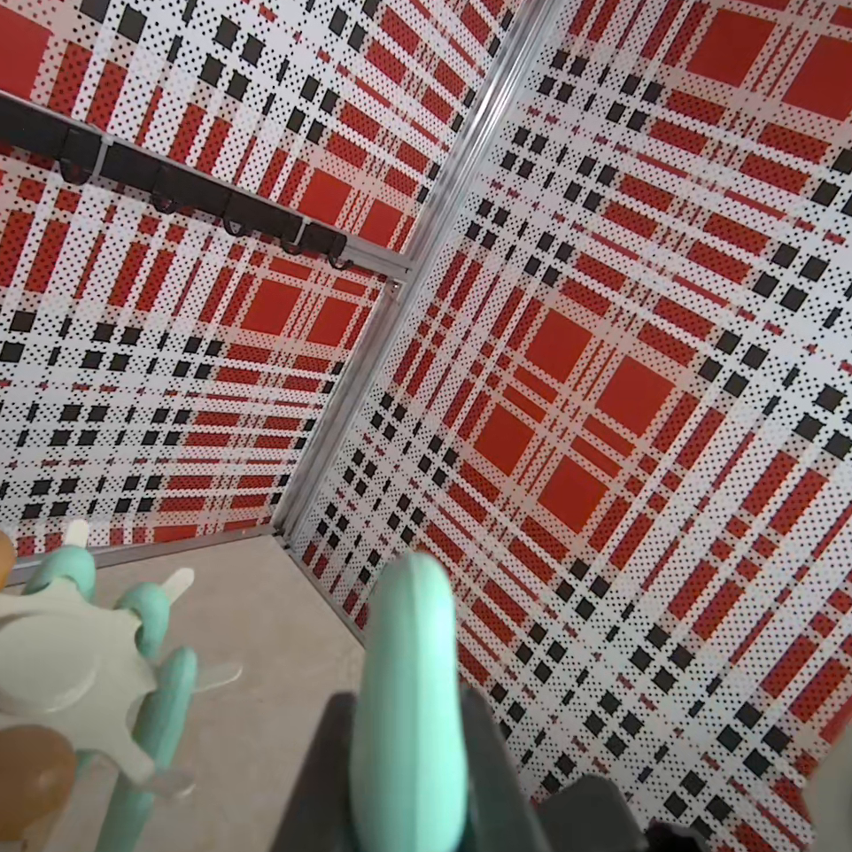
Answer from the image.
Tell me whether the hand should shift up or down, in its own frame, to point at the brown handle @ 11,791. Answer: down
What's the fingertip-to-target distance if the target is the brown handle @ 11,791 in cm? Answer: 8.6 centimeters
